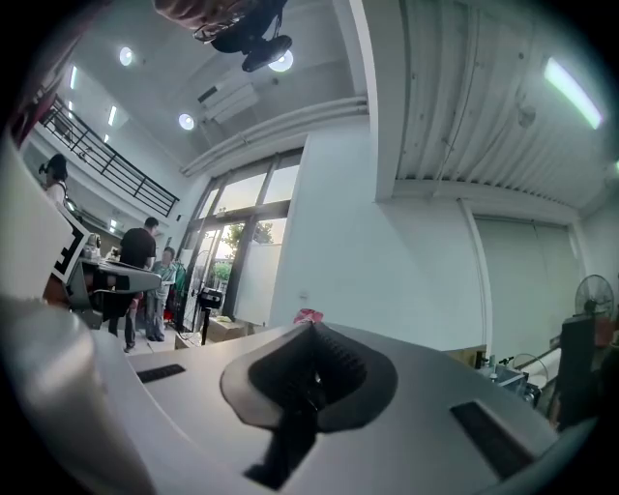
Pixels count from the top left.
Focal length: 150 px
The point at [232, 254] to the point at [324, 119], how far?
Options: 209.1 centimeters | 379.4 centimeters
379.4 centimeters
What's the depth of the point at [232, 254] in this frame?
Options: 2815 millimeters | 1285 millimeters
2815 millimeters
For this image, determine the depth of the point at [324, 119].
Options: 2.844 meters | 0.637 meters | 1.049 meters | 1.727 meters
2.844 meters
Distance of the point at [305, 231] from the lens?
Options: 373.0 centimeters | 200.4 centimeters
200.4 centimeters
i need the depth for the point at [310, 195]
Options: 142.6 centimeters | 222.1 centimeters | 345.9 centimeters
222.1 centimeters
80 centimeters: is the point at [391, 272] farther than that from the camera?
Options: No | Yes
Yes
